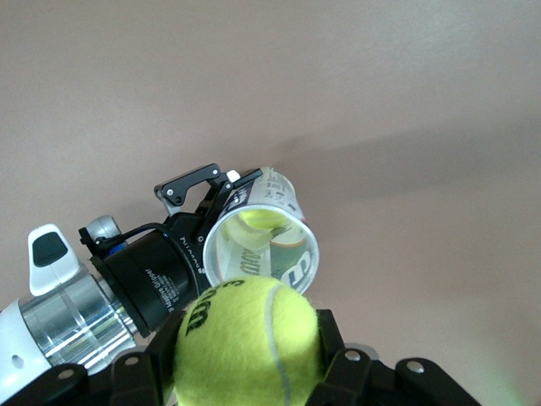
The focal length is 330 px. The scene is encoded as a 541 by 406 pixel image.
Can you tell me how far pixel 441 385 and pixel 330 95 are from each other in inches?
14.41

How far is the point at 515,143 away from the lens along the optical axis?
405 mm

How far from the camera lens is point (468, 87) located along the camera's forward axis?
0.39m

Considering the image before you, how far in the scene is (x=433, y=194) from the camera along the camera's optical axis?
435 mm

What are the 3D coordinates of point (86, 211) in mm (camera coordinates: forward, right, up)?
(493, -282, -11)

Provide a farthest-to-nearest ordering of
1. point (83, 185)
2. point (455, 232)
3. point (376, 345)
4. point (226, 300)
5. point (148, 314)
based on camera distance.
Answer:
point (376, 345)
point (83, 185)
point (455, 232)
point (148, 314)
point (226, 300)

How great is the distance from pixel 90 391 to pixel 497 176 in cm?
48.1

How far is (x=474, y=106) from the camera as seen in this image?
39.6 centimetres

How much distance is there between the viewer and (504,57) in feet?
1.23

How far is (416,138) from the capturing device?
0.41 meters

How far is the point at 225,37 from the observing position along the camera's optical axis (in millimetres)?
398

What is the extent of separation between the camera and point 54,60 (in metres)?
0.42

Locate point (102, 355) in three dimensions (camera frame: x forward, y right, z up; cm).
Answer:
(23.5, -12.3, -11.0)

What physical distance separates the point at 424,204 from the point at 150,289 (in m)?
0.36

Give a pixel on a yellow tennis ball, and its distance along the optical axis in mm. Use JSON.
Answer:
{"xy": [248, 337], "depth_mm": 113}

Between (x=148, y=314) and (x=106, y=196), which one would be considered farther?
(x=106, y=196)

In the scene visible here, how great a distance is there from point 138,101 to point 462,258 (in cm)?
49.7

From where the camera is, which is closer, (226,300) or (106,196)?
(226,300)
